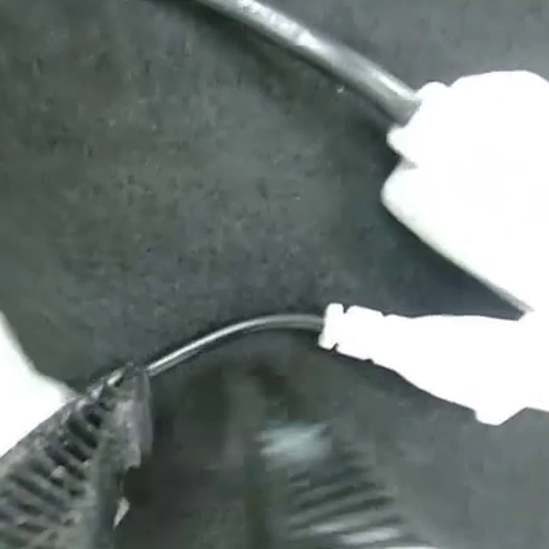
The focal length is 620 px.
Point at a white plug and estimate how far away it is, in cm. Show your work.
Position in the image: (497, 368)
Endpoints: (472, 409), (477, 317)
Size in pixels = √((477 − 472)² + (409 − 317)²) = 92 px
Real size ≈ 1.9 cm
Distance from the camera = focal length × real size ÷ size in pixels = 620 × 1.9 ÷ 92 = 12.8 cm
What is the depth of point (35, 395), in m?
0.119
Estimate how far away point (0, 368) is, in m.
0.118
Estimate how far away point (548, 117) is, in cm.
10.4
